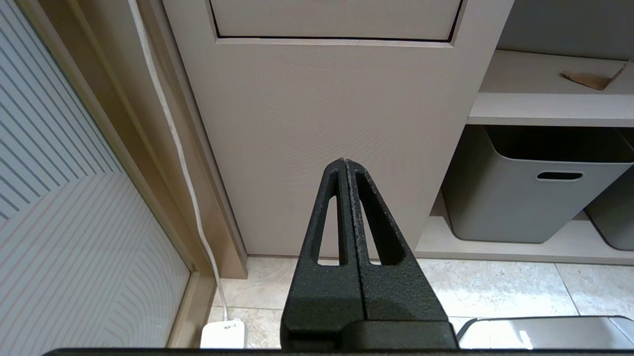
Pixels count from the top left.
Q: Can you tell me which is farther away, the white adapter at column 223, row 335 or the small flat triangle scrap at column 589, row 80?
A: The white adapter
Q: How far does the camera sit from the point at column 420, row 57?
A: ~0.407 m
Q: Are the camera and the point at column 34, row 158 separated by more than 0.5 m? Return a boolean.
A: False
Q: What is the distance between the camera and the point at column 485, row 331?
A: ~0.465 m
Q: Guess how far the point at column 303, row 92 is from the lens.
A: ~0.456 m
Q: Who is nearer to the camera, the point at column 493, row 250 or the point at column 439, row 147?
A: The point at column 439, row 147
